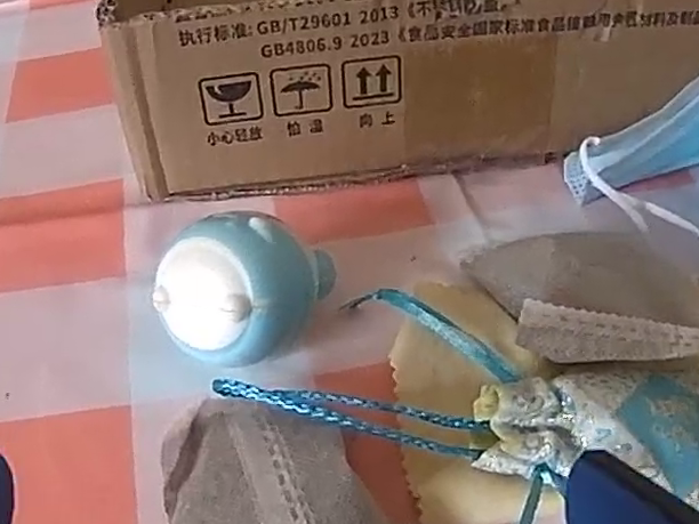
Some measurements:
Give your best guess for how wide the blue-and-white round toy at <239, 284> is. (Unit: centimeters)
4.3 cm wide.

How far back from the lens is the yellow cloth at <455, 500> in centimeters?
Maybe 21.2 cm.

From the yellow cloth at <455, 500>, how far is the grey non-woven pouch at <587, 295> in centimeters?
I get 6.6 cm.

